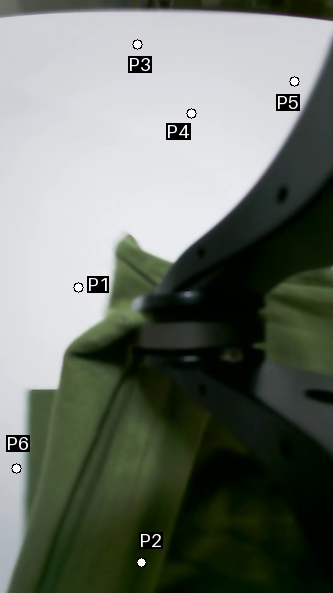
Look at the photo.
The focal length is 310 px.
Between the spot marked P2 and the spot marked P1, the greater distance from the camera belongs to the spot marked P1.
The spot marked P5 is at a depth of 25.1 cm.
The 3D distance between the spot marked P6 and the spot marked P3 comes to 34.7 cm.
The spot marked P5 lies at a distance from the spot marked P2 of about 32.4 cm.
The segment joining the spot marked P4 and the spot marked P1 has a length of 16.2 cm.
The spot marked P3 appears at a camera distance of 28.7 cm.
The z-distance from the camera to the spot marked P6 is 19.6 cm.
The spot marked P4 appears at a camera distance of 25.6 cm.
